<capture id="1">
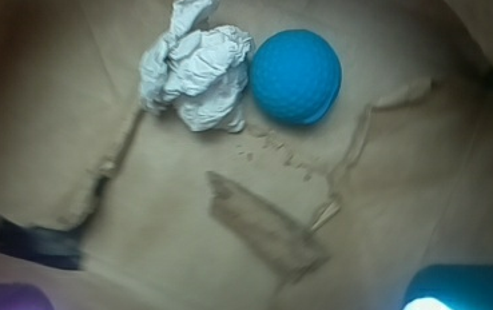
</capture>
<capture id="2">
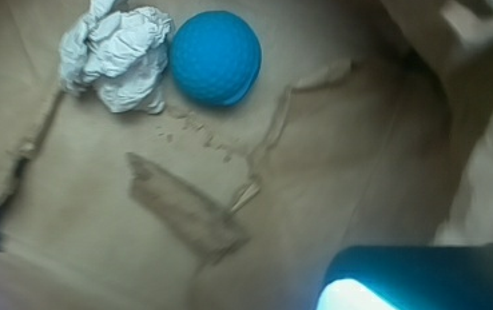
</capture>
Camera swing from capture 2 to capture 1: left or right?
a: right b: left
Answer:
b
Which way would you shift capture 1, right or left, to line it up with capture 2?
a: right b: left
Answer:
b
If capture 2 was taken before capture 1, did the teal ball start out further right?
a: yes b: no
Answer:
b
